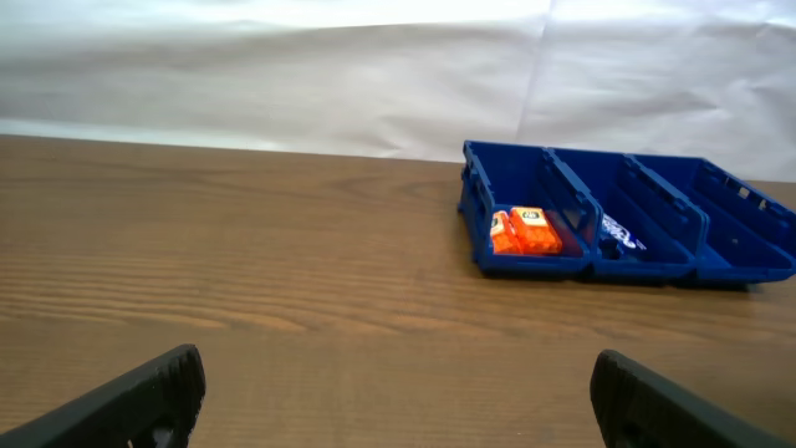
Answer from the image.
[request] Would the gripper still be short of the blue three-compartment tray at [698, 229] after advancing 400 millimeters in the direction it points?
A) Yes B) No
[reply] B
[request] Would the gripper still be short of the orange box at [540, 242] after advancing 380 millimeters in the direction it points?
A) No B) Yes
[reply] A
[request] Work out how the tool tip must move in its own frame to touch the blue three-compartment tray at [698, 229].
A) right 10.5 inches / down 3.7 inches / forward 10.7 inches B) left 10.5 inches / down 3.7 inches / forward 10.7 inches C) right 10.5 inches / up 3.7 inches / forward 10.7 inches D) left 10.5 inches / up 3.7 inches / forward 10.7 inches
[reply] A
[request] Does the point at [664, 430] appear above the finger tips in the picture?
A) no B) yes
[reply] A
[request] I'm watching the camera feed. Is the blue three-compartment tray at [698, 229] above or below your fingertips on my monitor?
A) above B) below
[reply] A
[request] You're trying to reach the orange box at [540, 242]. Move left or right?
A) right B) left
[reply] A
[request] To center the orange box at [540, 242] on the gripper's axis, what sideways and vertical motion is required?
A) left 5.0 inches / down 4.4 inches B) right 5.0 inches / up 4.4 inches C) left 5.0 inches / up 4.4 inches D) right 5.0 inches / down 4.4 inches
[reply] D
